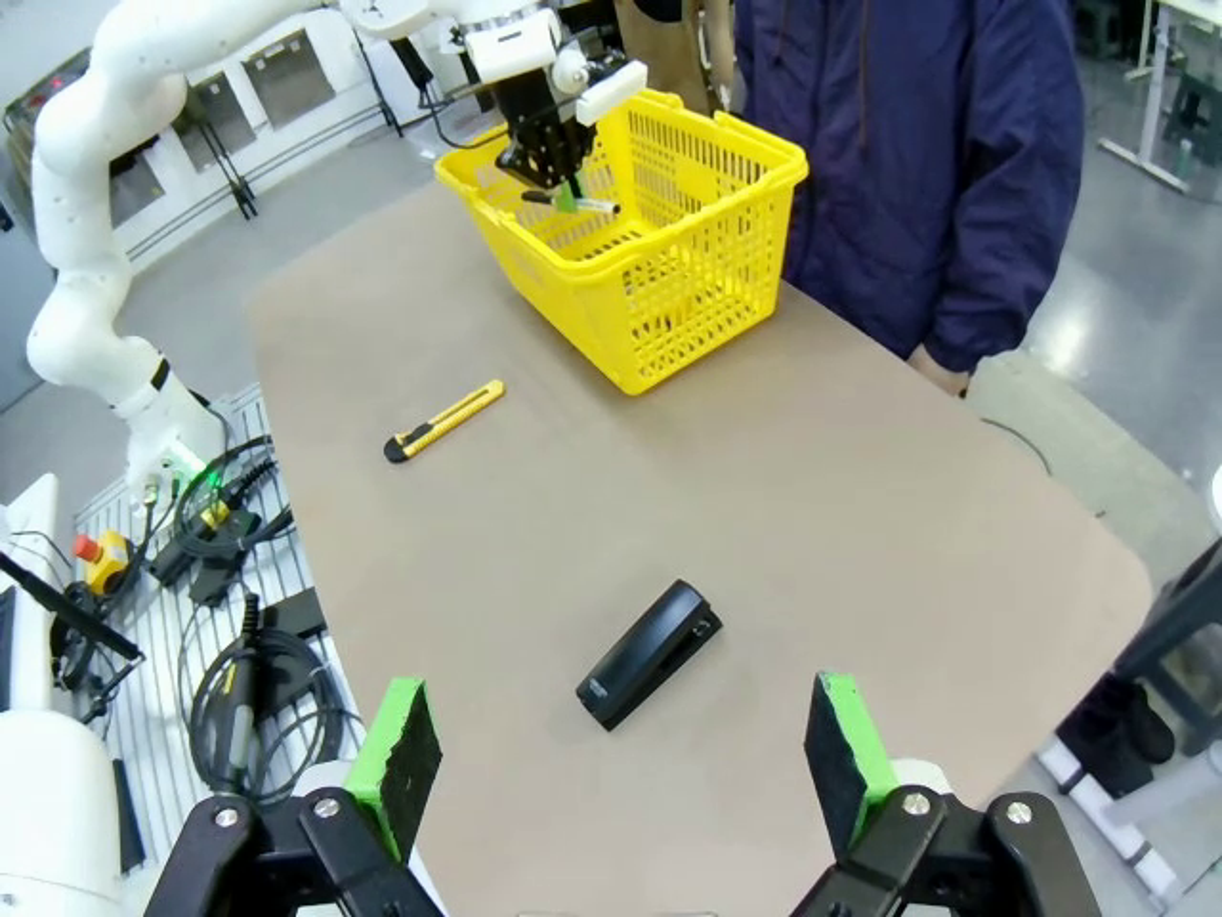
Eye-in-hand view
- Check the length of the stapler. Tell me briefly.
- The estimated length of the stapler is 4.5 inches.
